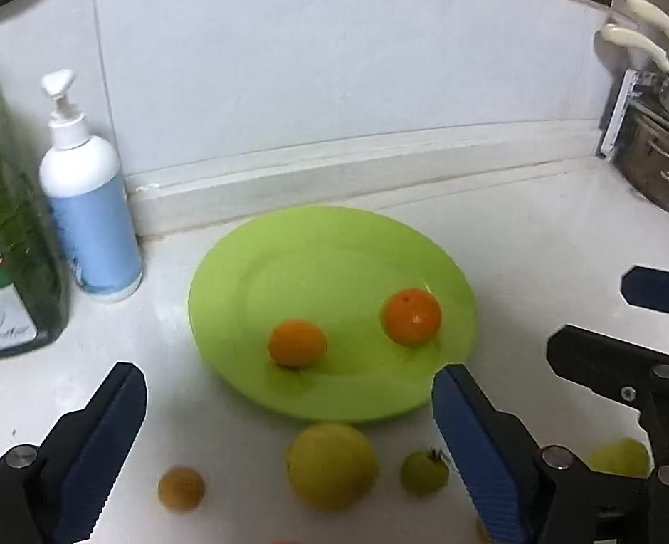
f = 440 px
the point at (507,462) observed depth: 8 cm
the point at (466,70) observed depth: 44 cm
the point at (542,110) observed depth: 54 cm
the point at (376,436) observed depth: 27 cm
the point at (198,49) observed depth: 31 cm
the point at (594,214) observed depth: 50 cm
